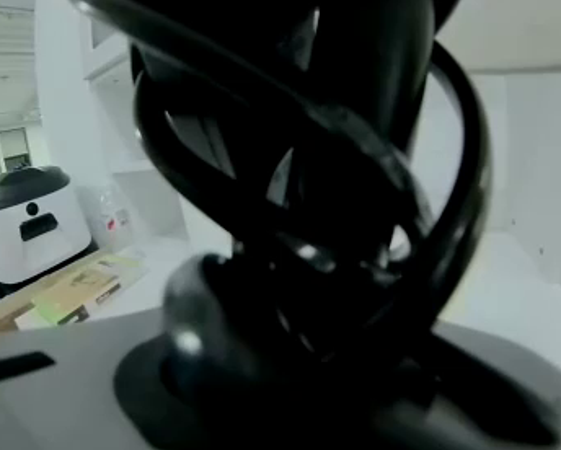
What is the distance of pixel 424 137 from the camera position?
1.617ft

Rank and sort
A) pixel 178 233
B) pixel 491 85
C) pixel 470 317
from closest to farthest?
pixel 470 317
pixel 491 85
pixel 178 233

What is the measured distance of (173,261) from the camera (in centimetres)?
61.3

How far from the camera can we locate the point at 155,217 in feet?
2.413

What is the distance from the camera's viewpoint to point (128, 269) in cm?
54.1

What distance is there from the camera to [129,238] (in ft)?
2.136

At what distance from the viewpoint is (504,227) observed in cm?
47.7

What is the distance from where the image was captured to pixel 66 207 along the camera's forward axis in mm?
921

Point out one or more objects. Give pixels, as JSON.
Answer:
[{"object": "black cord", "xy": [292, 75]}]

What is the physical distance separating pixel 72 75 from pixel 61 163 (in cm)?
60.7

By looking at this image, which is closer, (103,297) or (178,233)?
(103,297)

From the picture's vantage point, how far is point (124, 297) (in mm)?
492

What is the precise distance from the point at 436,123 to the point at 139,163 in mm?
721

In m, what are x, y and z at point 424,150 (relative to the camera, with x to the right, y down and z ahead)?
(0.338, -0.159, 0.506)

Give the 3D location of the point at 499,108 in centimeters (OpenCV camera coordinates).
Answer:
(50.0, -23.1, 40.2)

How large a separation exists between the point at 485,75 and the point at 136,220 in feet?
3.195

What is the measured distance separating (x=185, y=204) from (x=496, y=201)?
721mm

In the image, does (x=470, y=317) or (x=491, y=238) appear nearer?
(x=470, y=317)
